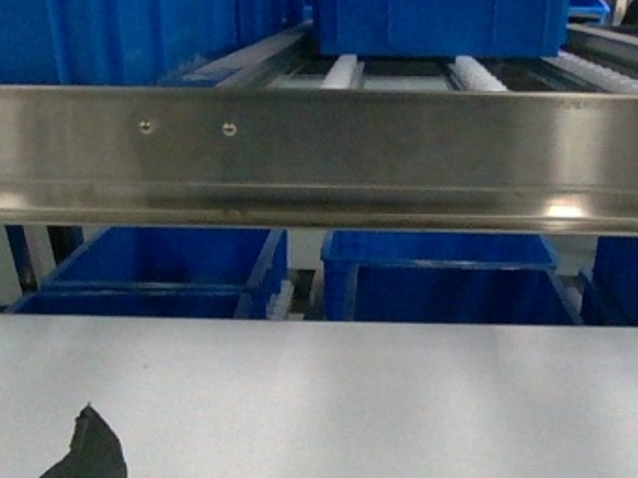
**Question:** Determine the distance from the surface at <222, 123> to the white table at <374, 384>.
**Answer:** About 20.6 cm.

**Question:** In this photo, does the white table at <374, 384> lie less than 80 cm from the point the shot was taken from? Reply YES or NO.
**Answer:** YES.

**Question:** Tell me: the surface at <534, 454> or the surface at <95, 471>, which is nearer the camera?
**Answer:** The surface at <95, 471>.

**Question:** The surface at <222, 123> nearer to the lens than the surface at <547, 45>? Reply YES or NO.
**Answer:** YES.

